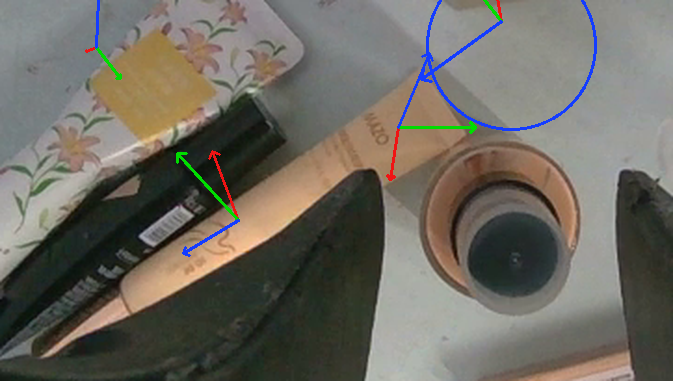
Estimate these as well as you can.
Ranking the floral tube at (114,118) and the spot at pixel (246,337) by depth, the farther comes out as the floral tube at (114,118).
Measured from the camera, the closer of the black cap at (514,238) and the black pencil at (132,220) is the black cap.
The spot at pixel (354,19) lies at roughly 23 centimeters from the camera.
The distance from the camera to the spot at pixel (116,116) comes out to 22 centimeters.
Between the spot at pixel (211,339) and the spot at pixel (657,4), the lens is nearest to the spot at pixel (211,339).
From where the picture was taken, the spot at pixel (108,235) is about 23 centimeters away.
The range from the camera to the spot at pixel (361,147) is 22 centimeters.
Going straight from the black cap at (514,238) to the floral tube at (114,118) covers 12 centimeters.
